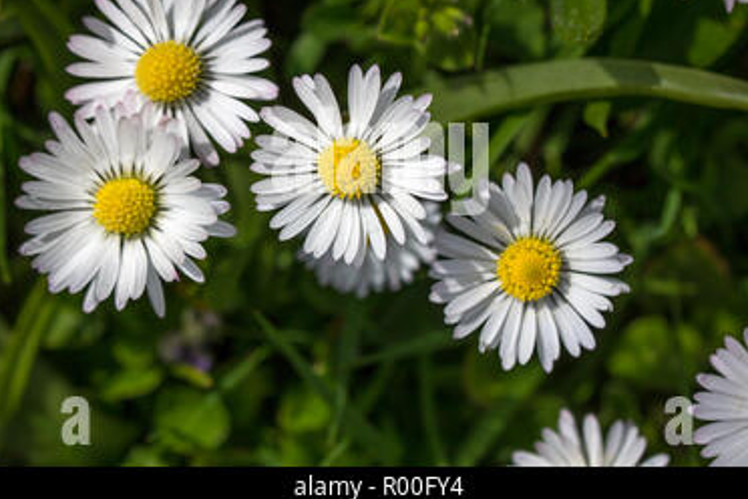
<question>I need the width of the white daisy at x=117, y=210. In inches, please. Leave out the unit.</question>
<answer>0.9</answer>
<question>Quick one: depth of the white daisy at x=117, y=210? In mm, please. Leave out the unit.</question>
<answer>167</answer>
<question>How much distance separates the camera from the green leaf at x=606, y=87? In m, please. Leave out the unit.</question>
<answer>0.176</answer>
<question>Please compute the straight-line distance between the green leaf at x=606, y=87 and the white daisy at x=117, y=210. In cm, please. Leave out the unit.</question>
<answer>5.7</answer>
